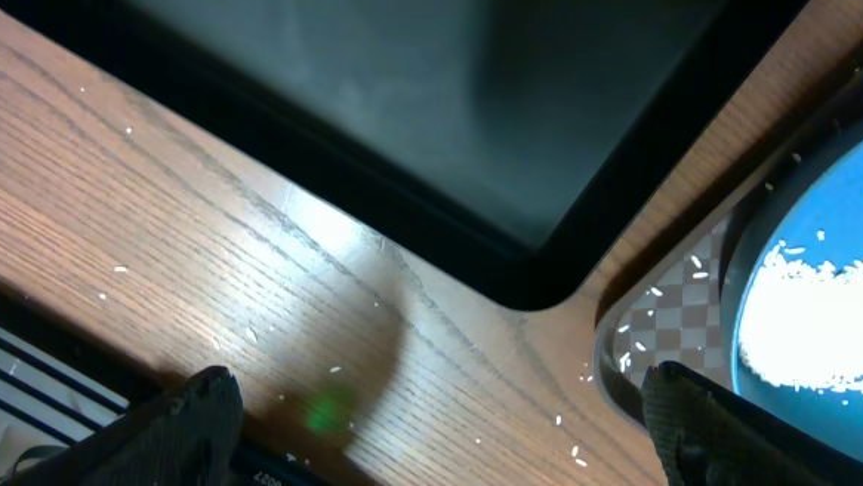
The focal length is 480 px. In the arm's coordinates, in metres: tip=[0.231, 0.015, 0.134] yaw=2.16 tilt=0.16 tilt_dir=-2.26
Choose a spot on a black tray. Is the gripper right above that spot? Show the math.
Black tray: at (481, 92)
Where the gripper would land: (449, 202)
Offset right in the image ~ 0.014 m
Offset up in the image ~ 0.052 m
Image right, in the arm's axes = (cos(yaw), sin(yaw)) = (cos(2.16), sin(2.16)) = (-0.556, 0.831)
Image up, in the arm's axes = (-sin(yaw), cos(yaw)) = (-0.831, -0.556)
Move = offset right * image right + offset up * image up = 0.014 * (-0.556, 0.831) + 0.052 * (-0.831, -0.556) = (-0.051, -0.017) m
New position = tip + move = (0.231, 0.015) + (-0.051, -0.017) = (0.180, -0.002) m
Distance to move = sqrt((-0.051)**2 + (-0.017)**2) = 0.054 m
Lined up (within 0.02 m)? 0.054 >= 0.02, so no
